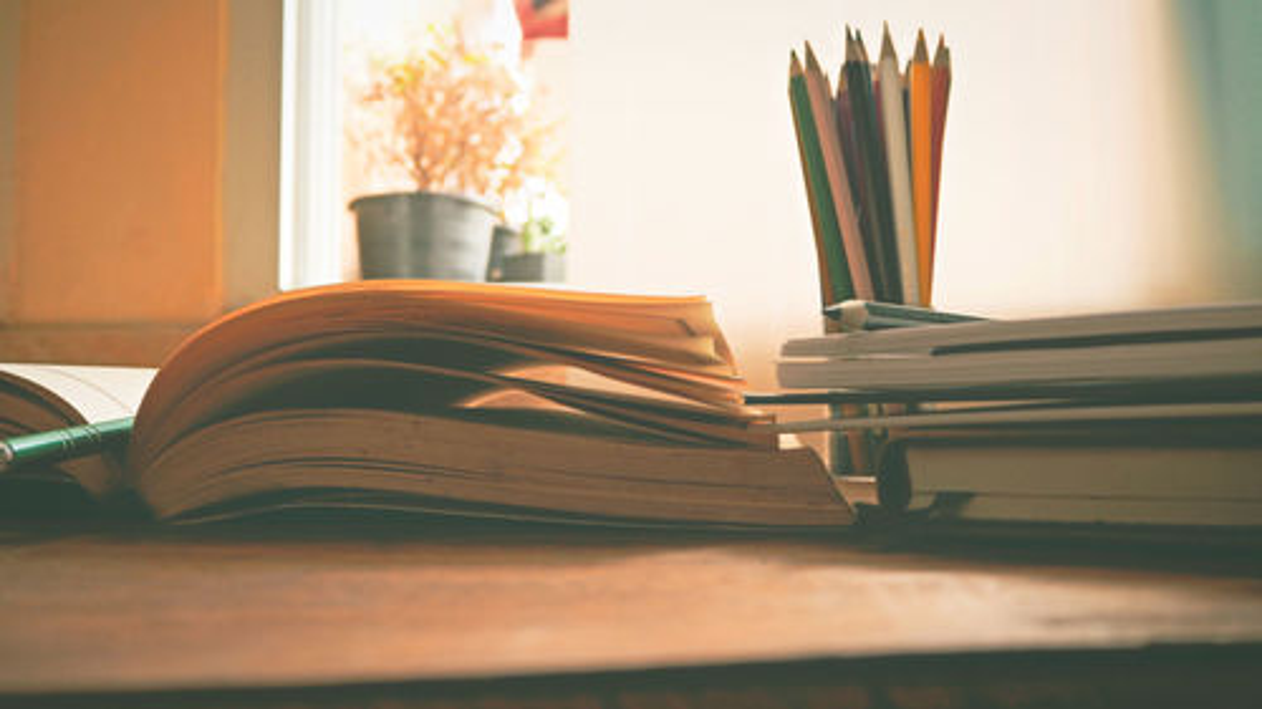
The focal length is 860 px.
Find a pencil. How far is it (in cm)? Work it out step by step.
Position in the image: (899, 170)
Endpoints: (887, 26), (912, 304)
Size in the image = √((912 − 887)² + (304 − 26)²) = 279 px
Actual size ≈ 11.1 cm
Distance = focal length × actual size ÷ size in the image = 860 × 11.1 ÷ 279 = 34.2 cm
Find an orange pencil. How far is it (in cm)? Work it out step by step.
Position in the image: (922, 162)
Endpoints: (919, 34), (927, 304)
Size in the image = √((927 − 919)² + (304 − 34)²) = 270 px
Actual size ≈ 11.0 cm
Distance = focal length × actual size ÷ size in the image = 860 × 11.0 ÷ 270 = 35.0 cm
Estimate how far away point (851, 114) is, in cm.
34.8
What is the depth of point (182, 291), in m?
0.529
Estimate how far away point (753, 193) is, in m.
0.492
